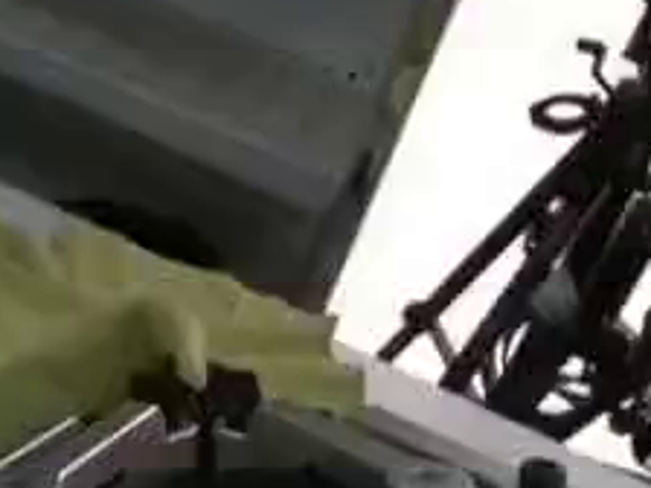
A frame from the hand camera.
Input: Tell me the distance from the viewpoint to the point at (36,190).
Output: around 1.316 meters
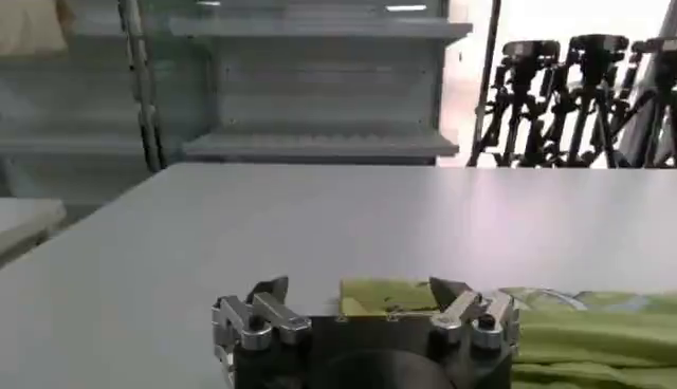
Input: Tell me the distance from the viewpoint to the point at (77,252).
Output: around 0.384 meters
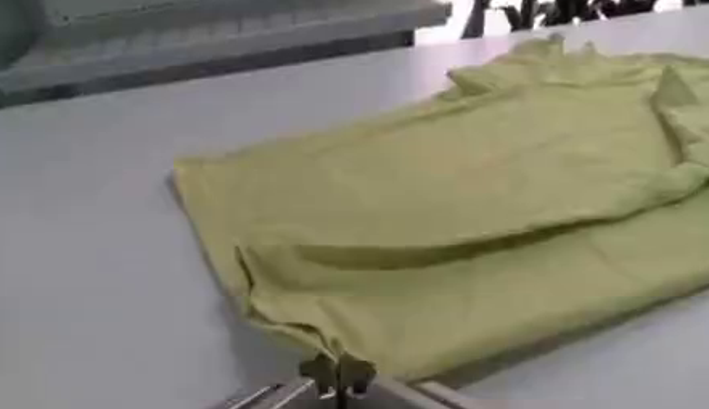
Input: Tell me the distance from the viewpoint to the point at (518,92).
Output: around 0.519 meters
